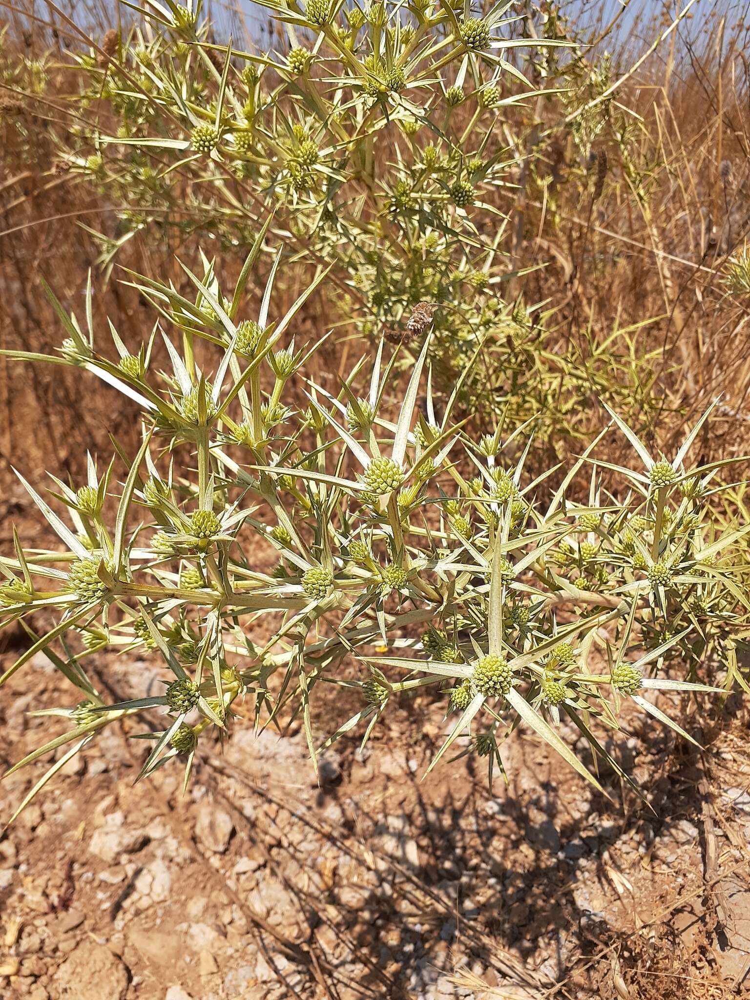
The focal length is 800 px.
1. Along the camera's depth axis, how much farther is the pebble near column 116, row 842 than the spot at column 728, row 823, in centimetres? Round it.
Behind the spot at column 728, row 823, at a greater camera distance, sits the pebble near column 116, row 842, by 9 centimeters.
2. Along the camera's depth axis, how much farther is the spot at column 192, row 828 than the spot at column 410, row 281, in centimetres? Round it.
Behind the spot at column 410, row 281, at a greater camera distance, sits the spot at column 192, row 828, by 8 centimeters.
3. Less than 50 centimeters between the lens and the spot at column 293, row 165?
Yes
